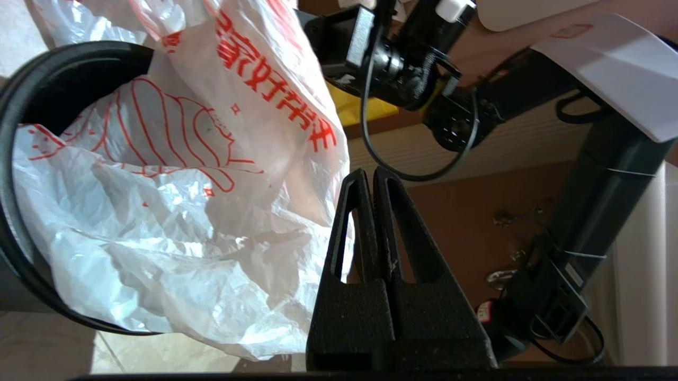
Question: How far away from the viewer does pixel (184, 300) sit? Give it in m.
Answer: 0.230 meters or so.

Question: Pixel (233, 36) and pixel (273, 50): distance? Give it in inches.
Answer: approx 1.4 inches

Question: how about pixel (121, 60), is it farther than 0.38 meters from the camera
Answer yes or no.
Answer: No.

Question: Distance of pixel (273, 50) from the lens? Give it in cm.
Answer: Somewhere near 23.9 centimeters.

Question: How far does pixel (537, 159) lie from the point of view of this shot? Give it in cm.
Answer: Pixel (537, 159) sits about 66.9 centimeters away.

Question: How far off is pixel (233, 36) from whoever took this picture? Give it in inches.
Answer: 9.8 inches.

